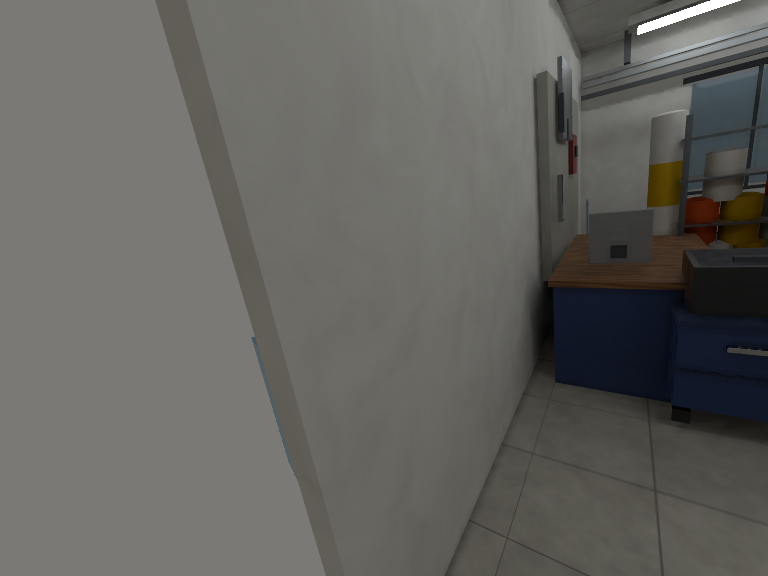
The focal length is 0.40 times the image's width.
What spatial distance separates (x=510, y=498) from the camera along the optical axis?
1.815m

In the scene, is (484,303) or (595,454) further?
(595,454)

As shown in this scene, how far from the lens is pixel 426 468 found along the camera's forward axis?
4.372 ft

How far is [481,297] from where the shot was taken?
1.801 m

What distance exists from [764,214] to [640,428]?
7.810ft

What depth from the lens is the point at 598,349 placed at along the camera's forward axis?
8.051 ft

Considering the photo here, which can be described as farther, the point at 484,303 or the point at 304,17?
the point at 484,303

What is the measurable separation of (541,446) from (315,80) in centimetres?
235.5

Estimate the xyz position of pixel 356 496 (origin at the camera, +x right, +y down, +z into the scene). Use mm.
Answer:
(-82, 625, 975)

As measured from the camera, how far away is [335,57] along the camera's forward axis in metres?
0.854

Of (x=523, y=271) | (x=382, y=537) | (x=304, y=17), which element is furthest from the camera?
(x=523, y=271)

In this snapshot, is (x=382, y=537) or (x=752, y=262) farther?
(x=752, y=262)

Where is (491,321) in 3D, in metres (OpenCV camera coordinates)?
(0.645, 0.201, 1.953)

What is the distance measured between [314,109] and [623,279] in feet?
7.729

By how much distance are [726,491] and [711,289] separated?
1.046m

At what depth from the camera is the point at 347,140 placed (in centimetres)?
90.0

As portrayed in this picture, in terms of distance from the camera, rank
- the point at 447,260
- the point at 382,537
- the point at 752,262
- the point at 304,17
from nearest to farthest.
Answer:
the point at 304,17, the point at 382,537, the point at 447,260, the point at 752,262

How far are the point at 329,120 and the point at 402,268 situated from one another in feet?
1.694

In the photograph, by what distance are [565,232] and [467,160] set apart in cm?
263.5

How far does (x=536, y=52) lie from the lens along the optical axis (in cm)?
270.0

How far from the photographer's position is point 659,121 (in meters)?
2.987

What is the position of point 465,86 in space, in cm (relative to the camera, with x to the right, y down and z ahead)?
(38.6, -95.5, 154.2)

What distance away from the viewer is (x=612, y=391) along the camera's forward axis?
2491 millimetres
